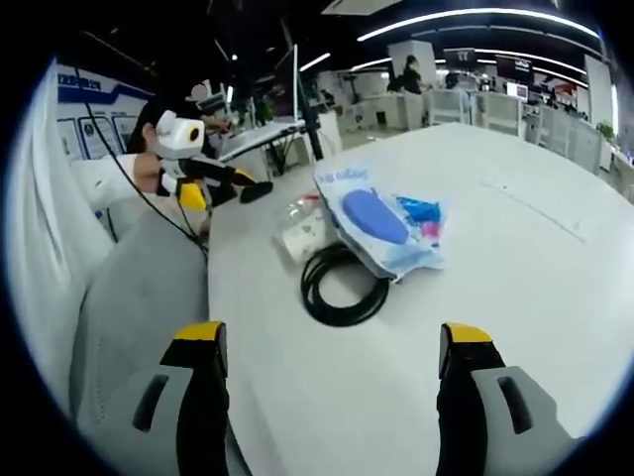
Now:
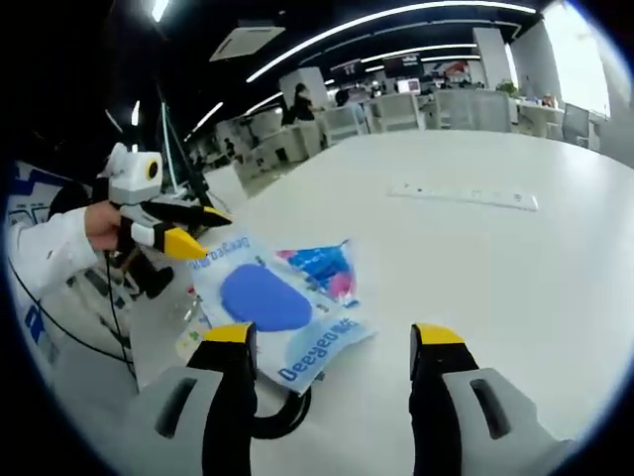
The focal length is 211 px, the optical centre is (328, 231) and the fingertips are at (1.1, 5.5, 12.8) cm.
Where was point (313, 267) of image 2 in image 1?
[412, 209]
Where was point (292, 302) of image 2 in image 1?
[395, 227]
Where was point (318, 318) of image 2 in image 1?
[411, 243]
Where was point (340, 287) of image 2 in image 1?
[429, 230]
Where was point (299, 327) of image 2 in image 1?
[398, 244]
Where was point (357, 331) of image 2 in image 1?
[435, 261]
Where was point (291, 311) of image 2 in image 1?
[394, 232]
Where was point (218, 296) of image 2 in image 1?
[340, 204]
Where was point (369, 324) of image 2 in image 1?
[443, 262]
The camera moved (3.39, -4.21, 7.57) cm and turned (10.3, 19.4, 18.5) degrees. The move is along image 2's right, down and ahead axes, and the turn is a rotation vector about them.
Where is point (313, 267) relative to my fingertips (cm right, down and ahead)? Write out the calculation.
Same point in image 1: (412, 209)
Lens distortion: too large to triangulate
Depth ≈ 25.3 cm
Right of the camera = (x - centre x) * depth / focal length = (313 - 328) * 25.3 / 211 = -1.8 cm
Down from the camera = (y - centre y) * depth / focal length = (267 - 231) * 25.3 / 211 = 4.3 cm
From the fingertips = (right, down, depth) - fingertips = (-1.8, 4.3, 25.3) - (1.1, 5.5, 12.8) = (-2.9, -1.2, 12.5) cm
Would closing now pinch that exact spot? no
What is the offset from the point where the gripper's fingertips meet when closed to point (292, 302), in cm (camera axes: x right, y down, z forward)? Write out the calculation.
Same point in image 1: (395, 227)
Lens distortion: too large to triangulate
Depth ≈ 19.8 cm
Right of the camera ≈ -3.5 cm
Down from the camera ≈ 7.0 cm
From the fingertips = (right, down, depth) - fingertips = (-3.5, 7.0, 19.8) - (1.1, 5.5, 12.8) = (-4.6, 1.5, 7.0) cm
Would closing now pinch that exact spot? no
